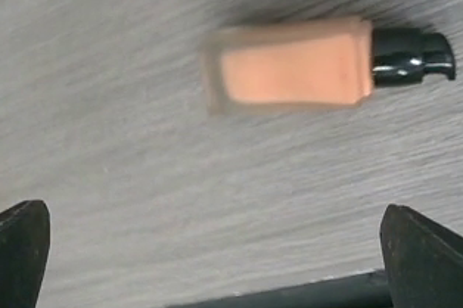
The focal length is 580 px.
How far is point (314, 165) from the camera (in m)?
0.276
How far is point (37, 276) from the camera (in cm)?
14.1
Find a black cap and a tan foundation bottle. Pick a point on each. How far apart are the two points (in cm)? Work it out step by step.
Black cap: at (406, 53), depth ~ 21.7 cm
Tan foundation bottle: at (317, 62), depth ~ 22.4 cm
Offset in the image plane ~ 3.3 cm
Depth offset = 22.4 - 21.7 = 0.7 cm
Straight-line distance = sqrt(offset in the image plane**2 + depth offset**2) = sqrt(3.3**2 + 0.7**2) = 3.4 cm
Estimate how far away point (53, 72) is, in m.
0.298
